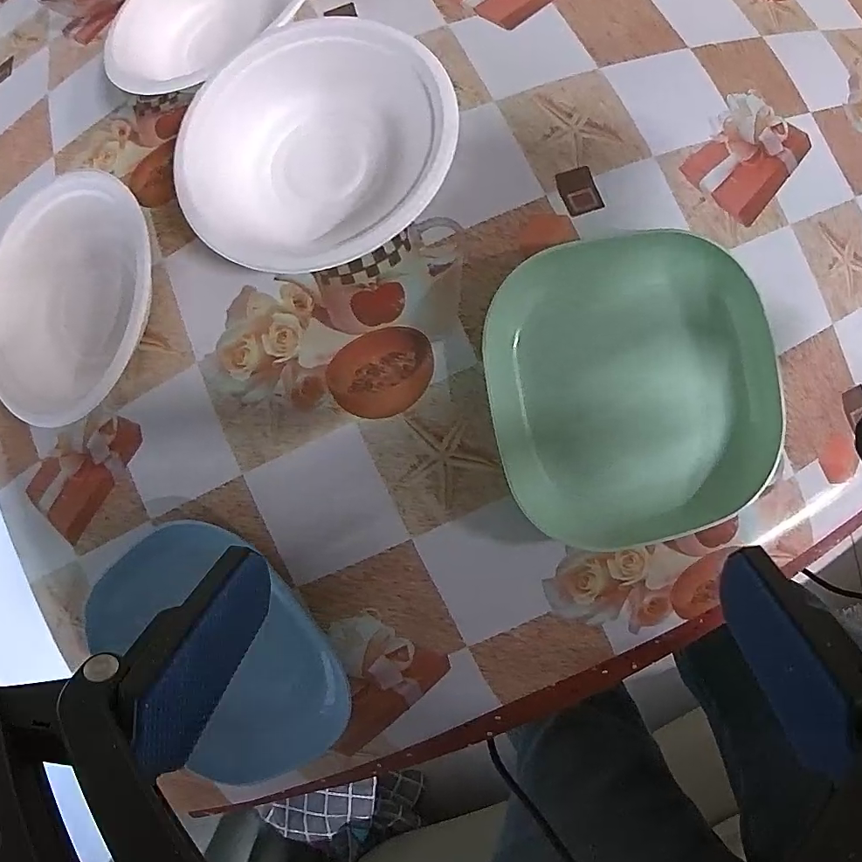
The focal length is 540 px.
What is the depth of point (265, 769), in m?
0.198
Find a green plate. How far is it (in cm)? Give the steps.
Position in the image: (630, 364)
Edges: (609, 238), (659, 540)
Apparent size = sqrt((659 - 609)**2 + (540 - 238)**2) = 306 px
Physical size ~ 13.6 cm
Depth = focal length * physical size / apparent size = 540 * 13.6 / 306 = 24.0 cm
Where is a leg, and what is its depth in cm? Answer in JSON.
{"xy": [591, 766], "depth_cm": 38.2}
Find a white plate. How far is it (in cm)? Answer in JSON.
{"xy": [320, 143], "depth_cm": 23.2}
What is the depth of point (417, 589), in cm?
23.5
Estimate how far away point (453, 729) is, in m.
0.230
